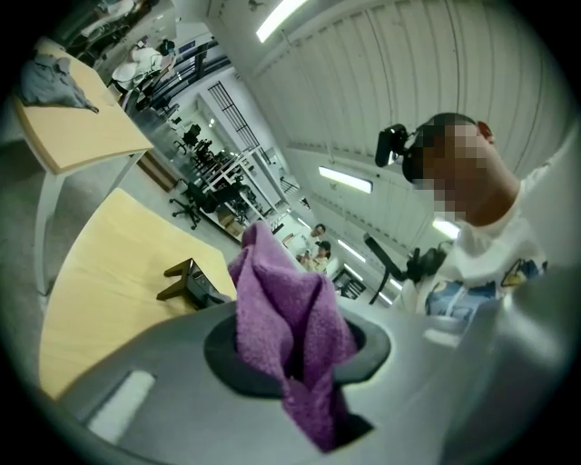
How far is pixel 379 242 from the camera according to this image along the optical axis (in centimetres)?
273.4

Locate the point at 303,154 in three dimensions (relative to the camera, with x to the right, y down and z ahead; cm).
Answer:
(30.8, -169.8, 288.9)

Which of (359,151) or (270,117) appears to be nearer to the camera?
(359,151)

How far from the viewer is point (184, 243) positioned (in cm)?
47.7

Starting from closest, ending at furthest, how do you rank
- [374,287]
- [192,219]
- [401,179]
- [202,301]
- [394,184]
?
[202,301], [401,179], [394,184], [192,219], [374,287]

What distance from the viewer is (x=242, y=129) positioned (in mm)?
5893

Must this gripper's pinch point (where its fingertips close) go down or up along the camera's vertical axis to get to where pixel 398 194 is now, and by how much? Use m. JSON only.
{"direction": "up", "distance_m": 0.561}

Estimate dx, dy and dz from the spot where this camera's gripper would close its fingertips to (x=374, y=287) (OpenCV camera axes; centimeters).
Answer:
(262.2, 175.0, 361.1)

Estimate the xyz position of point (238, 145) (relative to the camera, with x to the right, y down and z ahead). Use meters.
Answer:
(-2.686, -4.371, 6.276)

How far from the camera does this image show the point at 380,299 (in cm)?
354.1

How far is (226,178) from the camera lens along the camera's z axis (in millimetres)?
2296

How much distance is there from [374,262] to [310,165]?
3.278 m

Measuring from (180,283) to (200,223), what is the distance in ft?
7.800

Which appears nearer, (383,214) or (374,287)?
(383,214)

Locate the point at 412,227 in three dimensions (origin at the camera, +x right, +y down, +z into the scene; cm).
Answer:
(200.3, -3.6, 181.7)

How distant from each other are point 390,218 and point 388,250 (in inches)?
43.69

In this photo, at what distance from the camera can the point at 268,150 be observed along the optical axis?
294.22 inches

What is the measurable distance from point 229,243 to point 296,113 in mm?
2849

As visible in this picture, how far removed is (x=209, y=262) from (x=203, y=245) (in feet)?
0.345

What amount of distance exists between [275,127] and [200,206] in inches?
89.84

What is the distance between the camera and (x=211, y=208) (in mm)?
1914

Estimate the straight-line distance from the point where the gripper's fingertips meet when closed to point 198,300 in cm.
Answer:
31.0

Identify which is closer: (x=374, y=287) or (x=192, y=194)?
(x=192, y=194)

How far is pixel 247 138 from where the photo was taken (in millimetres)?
6348

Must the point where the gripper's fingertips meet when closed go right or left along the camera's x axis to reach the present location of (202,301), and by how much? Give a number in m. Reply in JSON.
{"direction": "left", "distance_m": 0.227}

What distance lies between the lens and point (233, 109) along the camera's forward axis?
5016 mm

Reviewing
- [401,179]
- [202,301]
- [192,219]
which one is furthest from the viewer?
[192,219]
